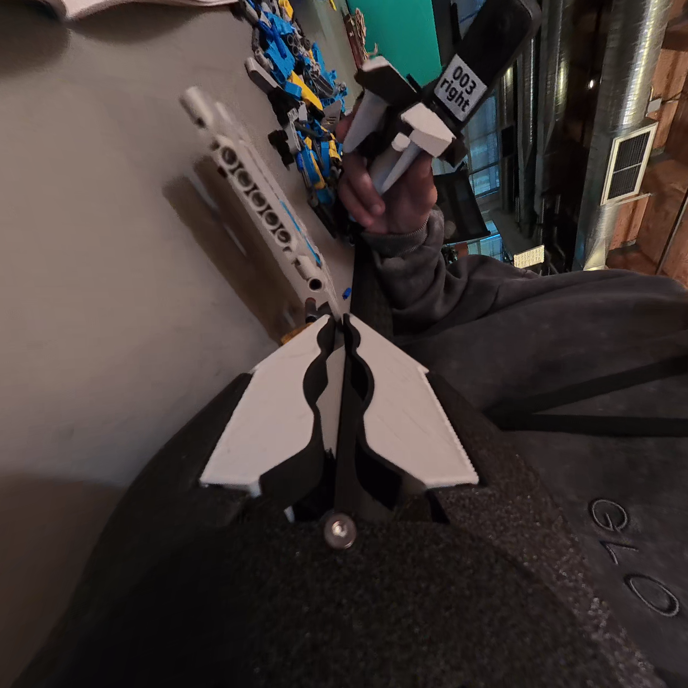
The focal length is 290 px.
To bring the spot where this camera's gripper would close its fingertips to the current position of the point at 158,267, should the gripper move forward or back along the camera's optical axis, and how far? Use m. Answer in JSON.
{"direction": "back", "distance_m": 0.041}

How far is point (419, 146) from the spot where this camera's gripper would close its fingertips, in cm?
14.1

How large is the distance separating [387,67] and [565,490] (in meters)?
0.33

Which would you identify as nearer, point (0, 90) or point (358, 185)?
point (0, 90)

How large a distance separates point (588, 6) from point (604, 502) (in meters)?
5.77

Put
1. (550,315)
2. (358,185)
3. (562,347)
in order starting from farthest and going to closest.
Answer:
(550,315) → (562,347) → (358,185)

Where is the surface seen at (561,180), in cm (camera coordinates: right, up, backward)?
(347.9, 261.3, -462.1)

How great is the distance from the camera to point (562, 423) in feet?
0.88

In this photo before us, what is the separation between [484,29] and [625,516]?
0.39m

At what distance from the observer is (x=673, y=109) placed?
3.03 m

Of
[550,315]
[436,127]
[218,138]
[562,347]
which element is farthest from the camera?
[550,315]

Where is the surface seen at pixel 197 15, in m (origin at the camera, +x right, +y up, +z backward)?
(-0.086, 0.193, -0.170)

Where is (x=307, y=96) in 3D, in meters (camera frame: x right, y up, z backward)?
(-0.035, 0.235, -0.275)

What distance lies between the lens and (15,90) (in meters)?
0.08

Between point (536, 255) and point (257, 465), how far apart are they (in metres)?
4.12

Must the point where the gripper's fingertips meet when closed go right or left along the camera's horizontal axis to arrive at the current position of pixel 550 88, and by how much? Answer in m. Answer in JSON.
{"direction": "right", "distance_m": 2.873}

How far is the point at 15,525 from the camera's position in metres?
0.07

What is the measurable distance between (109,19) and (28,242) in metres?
0.11

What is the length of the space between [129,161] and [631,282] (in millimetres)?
480

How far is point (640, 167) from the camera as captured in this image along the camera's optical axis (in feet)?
9.83

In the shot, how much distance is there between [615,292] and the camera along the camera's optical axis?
1.107ft

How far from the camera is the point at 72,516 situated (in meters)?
0.07

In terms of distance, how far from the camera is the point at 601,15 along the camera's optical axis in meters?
3.24

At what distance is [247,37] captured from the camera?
0.740 feet

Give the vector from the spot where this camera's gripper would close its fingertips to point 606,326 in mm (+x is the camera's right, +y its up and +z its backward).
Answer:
(285, 4, -161)

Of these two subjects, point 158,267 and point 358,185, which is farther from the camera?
point 358,185

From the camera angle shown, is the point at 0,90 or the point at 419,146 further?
the point at 419,146
